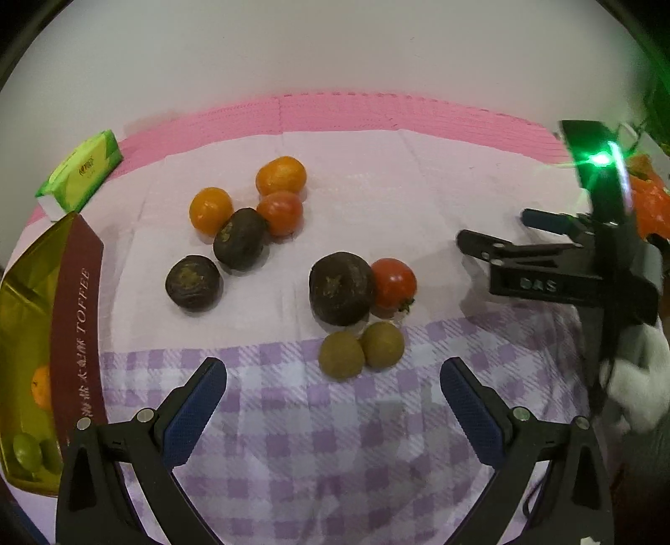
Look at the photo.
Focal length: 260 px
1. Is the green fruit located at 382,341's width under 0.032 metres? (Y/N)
Y.
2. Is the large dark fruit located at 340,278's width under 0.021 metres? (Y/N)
N.
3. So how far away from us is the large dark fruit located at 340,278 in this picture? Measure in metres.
Approximately 0.131 metres.
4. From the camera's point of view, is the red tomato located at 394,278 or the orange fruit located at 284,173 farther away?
The orange fruit.
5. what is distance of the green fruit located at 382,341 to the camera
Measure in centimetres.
Approximately 12.6 centimetres.
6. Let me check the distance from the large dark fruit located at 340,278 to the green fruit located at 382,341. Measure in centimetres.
Approximately 3.8 centimetres.
